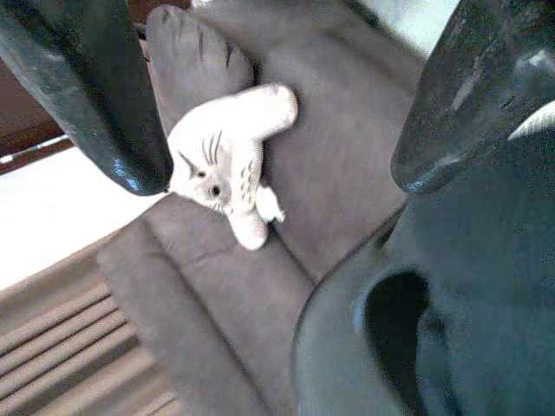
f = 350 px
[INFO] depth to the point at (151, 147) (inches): 3
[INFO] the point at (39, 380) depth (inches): 43
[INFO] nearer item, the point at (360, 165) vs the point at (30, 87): point at (30, 87)
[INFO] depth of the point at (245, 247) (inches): 38
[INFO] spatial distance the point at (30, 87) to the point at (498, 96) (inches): 3
